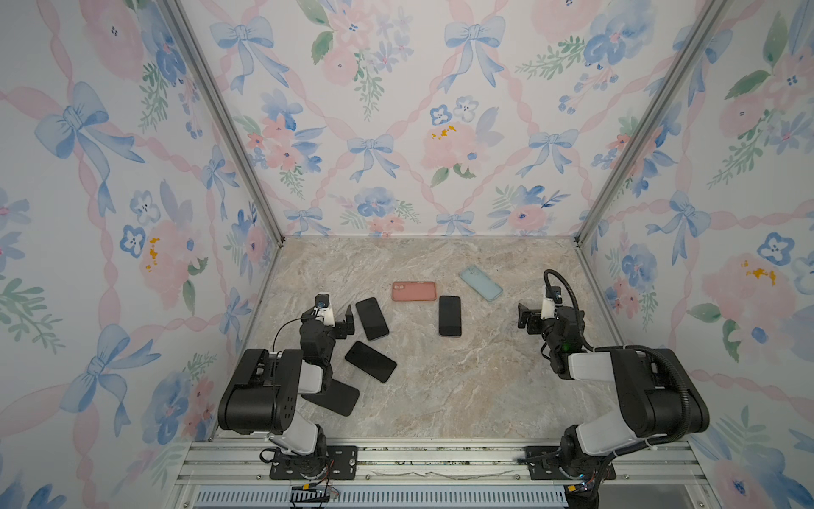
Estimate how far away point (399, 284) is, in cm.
109.3
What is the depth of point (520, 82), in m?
0.845
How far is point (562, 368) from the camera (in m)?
0.717
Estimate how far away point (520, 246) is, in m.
1.215
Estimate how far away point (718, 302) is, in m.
0.710
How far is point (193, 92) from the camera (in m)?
0.797
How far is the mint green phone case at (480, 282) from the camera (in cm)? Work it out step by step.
Endpoints: (462, 268), (498, 296)
Physical size ≈ 15.9 cm
Apparent size = √((498 − 462)² + (296 − 268)²) = 46 px
Focal length ≈ 320 px
Distance = focal length × physical size ÷ apparent size = 320 × 15.9 ÷ 46 = 110.6 cm
